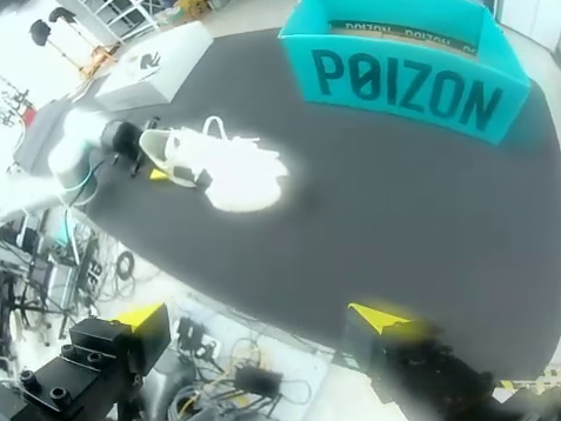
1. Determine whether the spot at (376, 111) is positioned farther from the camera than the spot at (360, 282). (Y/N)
Y
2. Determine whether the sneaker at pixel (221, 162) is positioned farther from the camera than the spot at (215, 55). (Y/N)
N
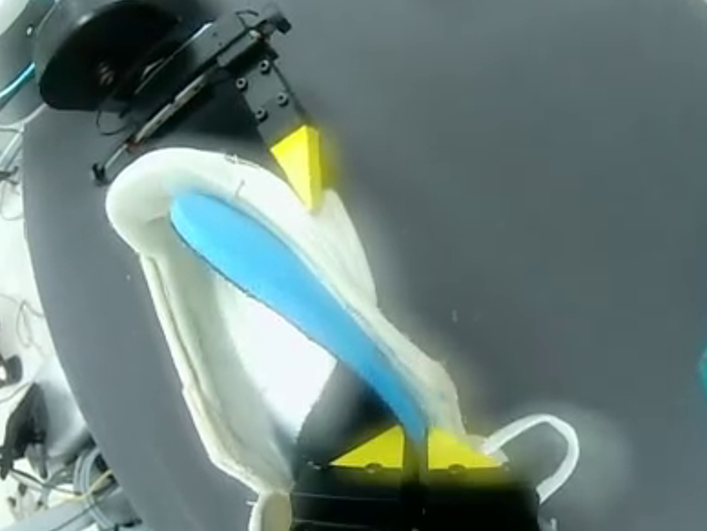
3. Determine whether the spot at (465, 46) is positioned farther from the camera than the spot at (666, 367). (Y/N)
Y
